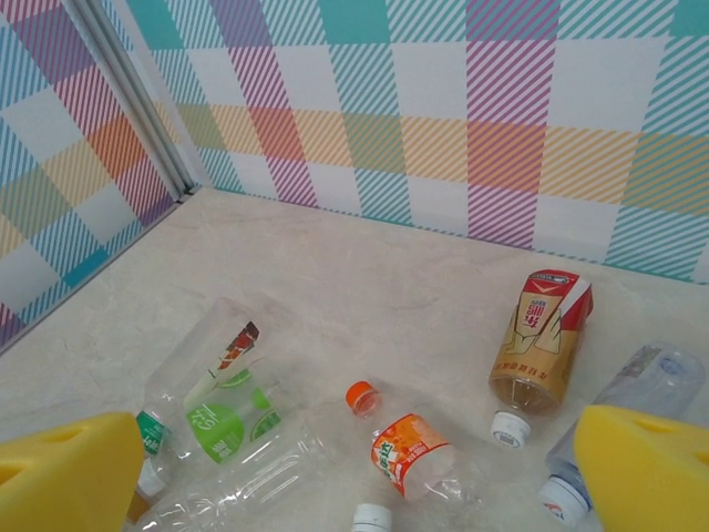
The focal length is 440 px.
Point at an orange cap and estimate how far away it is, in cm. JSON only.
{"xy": [362, 387], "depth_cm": 43.3}
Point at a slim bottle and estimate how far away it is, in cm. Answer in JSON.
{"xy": [533, 366], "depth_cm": 37.9}
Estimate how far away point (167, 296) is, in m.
0.639
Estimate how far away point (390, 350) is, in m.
0.496
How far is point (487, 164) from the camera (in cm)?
53.1
